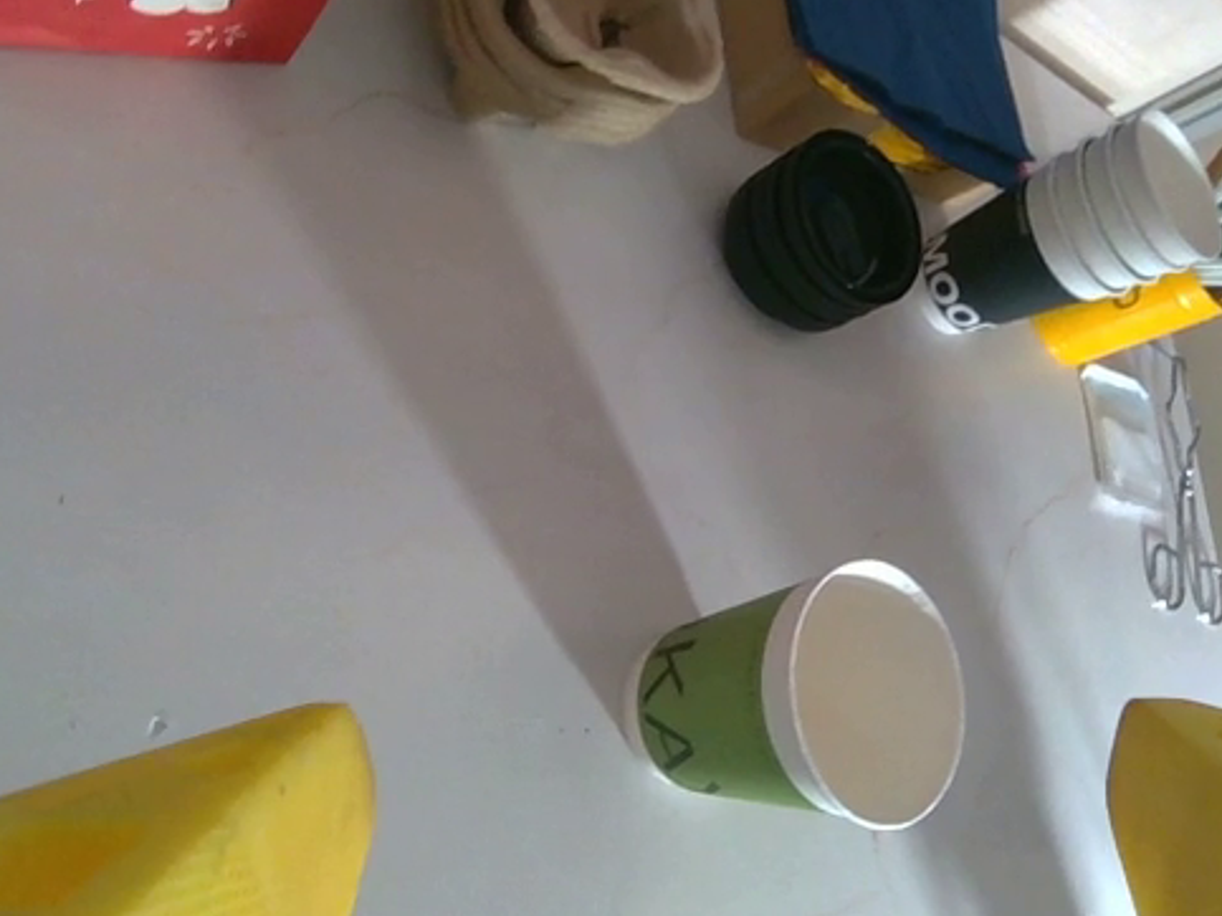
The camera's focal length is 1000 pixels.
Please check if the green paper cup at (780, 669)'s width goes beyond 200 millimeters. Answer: no
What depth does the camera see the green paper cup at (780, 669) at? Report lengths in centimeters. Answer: 31.6
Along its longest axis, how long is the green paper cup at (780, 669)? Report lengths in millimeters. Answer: 119
